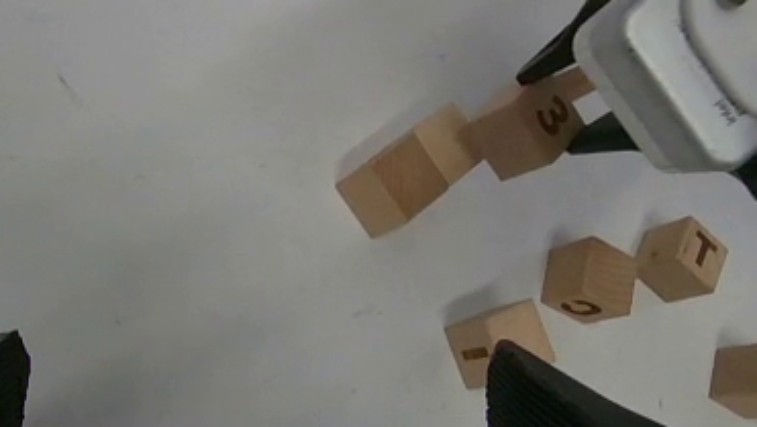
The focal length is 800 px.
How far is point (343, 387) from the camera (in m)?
0.336
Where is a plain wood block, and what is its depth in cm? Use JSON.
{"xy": [755, 376], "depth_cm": 40.4}
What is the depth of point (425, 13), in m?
0.402
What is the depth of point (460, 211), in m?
0.382
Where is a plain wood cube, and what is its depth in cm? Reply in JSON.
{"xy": [592, 274], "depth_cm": 37.0}
